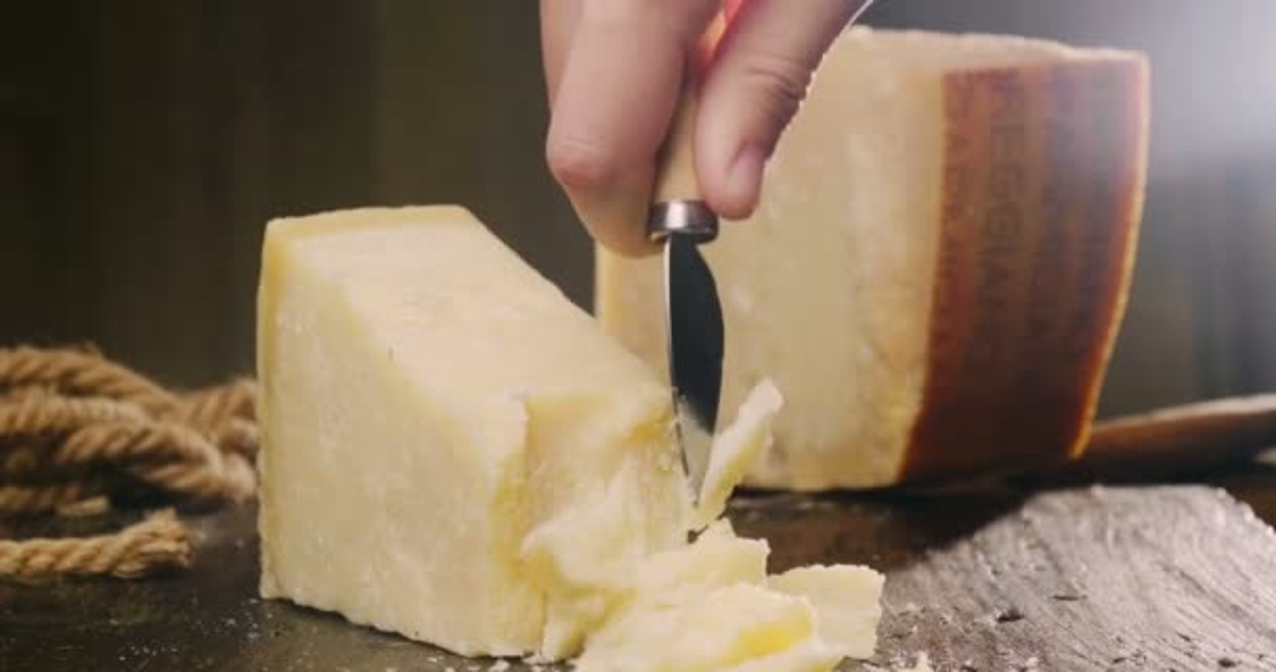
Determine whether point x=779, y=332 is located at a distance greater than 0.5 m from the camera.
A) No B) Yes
B)

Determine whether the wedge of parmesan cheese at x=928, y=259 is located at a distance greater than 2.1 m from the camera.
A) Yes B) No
B)

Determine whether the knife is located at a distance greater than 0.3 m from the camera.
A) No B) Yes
B)

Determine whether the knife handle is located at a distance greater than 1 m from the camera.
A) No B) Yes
A)

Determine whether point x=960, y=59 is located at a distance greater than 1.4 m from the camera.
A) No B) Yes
A)

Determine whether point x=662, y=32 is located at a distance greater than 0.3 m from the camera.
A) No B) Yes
B)

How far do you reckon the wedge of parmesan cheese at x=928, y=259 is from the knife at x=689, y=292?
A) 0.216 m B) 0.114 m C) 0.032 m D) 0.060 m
A)

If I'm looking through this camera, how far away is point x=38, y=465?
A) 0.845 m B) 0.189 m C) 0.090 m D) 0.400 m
A)

